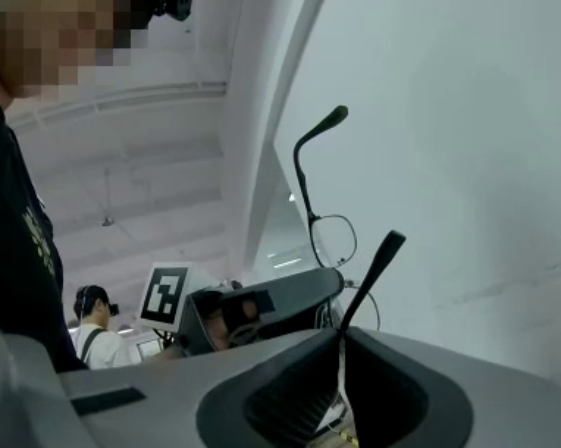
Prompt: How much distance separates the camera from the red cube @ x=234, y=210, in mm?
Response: The camera can't see the red cube from here.

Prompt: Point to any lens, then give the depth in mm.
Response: x=332, y=241, 930 millimeters

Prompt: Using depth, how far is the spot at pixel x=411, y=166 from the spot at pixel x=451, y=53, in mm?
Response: 276 millimeters

